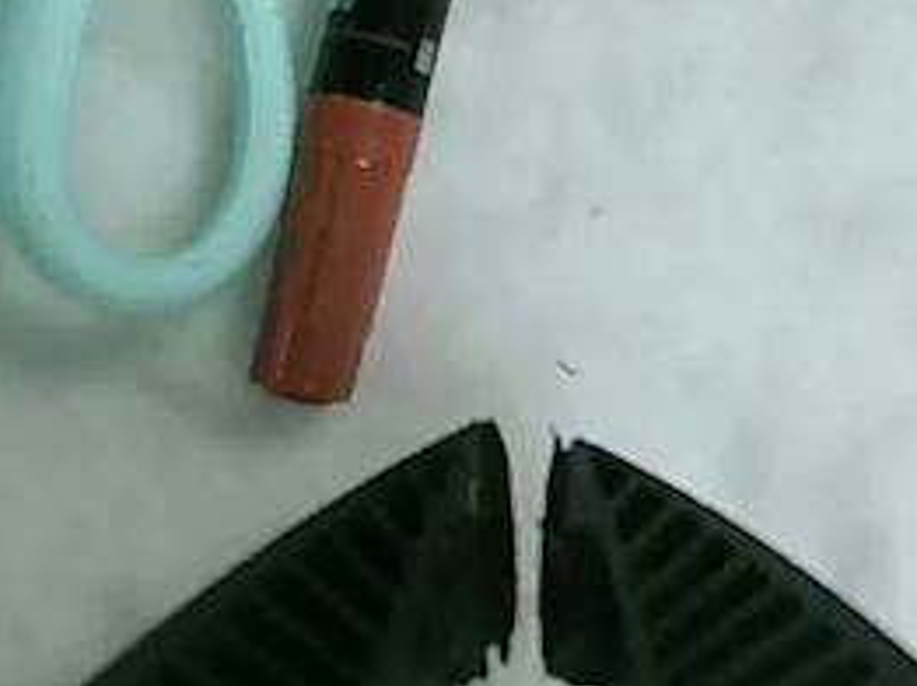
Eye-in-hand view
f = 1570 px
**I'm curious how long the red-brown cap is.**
Based on the photo, the length of the red-brown cap is estimated at 0.029 m.

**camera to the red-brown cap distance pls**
The red-brown cap lies at roughly 0.150 m from the camera.

